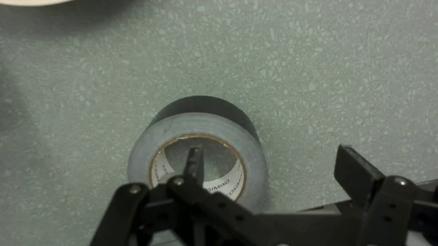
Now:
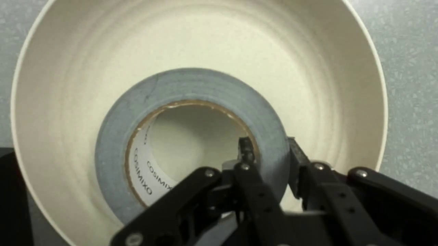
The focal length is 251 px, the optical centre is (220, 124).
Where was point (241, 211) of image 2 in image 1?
on the gripper
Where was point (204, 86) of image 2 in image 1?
moved
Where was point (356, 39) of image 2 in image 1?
out of view
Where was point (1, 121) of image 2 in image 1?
out of view
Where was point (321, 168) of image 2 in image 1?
on the gripper
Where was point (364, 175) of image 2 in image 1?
on the gripper
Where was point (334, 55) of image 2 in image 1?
out of view
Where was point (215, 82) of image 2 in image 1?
moved
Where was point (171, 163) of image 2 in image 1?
out of view
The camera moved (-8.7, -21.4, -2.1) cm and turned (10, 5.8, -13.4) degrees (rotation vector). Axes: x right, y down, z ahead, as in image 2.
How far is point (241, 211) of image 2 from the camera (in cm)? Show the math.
Same point in image 1: it moves with the camera, so can't triangulate
Depth by eye ≈ 10.8 cm
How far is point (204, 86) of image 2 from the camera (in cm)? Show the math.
Same point in image 1: it moved, so can't triangulate
Depth by eye ≈ 14.1 cm
